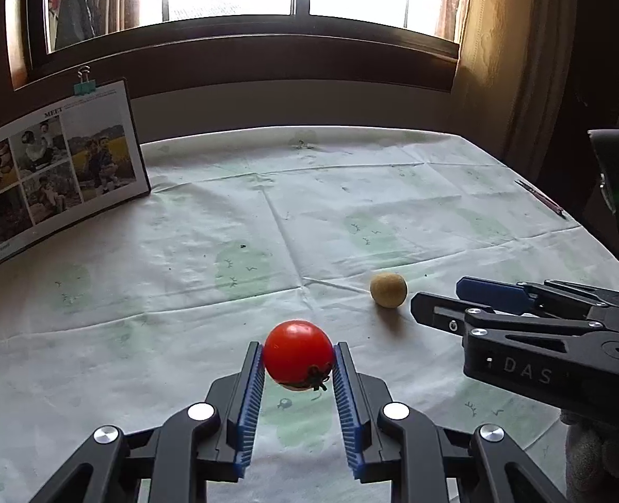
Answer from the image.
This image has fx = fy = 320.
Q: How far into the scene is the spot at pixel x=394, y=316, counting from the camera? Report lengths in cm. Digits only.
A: 21.8
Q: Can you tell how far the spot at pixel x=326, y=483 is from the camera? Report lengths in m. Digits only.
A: 0.128
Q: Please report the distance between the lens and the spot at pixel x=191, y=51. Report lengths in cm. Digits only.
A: 56.2
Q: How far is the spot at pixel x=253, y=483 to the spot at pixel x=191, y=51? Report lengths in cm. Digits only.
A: 74.6
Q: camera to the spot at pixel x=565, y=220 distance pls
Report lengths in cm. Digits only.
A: 37.6
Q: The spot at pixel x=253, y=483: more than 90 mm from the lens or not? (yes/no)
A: yes
